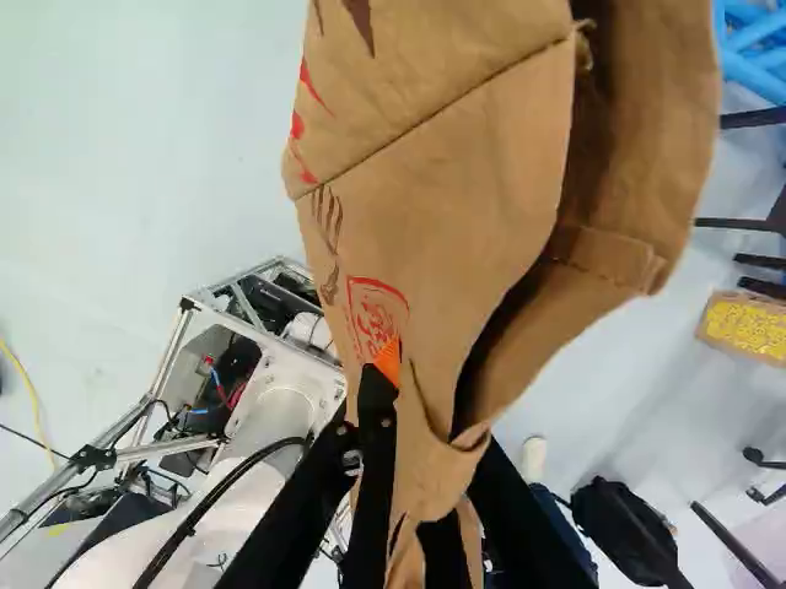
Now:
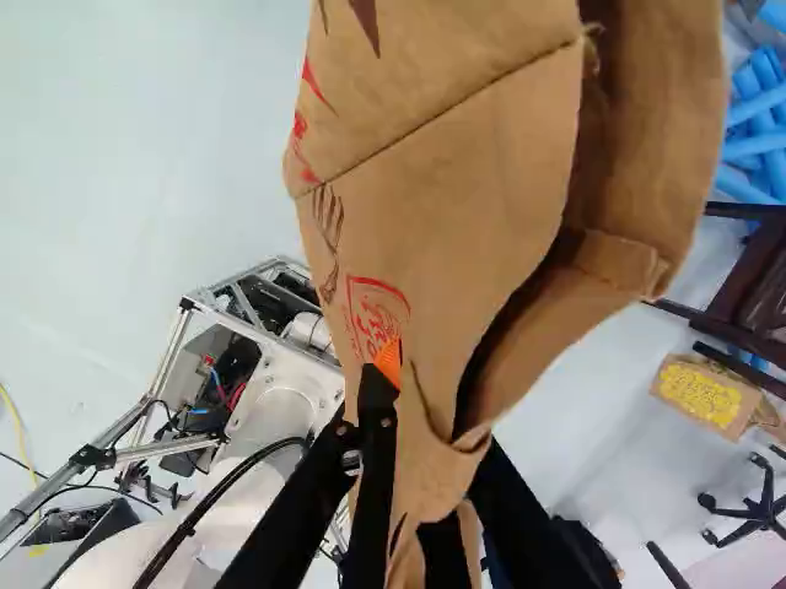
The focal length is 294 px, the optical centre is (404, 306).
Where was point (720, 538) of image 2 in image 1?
[766, 495]
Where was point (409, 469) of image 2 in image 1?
moved
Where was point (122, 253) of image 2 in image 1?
[139, 201]
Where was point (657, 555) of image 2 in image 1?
[703, 514]
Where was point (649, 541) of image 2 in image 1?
[693, 501]
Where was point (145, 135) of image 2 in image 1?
[161, 70]
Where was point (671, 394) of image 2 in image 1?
[719, 333]
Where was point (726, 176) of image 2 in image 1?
[770, 85]
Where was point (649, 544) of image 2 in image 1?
[693, 504]
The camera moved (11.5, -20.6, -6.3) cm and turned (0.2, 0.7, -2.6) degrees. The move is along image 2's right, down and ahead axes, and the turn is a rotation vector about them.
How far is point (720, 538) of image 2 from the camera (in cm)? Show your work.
In image 1: (766, 495)
Lens distortion: too large to triangulate
Estimated depth ≈ 166.8 cm
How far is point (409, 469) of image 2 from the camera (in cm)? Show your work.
In image 1: it moved, so can't triangulate
Estimated depth ≈ 11.7 cm
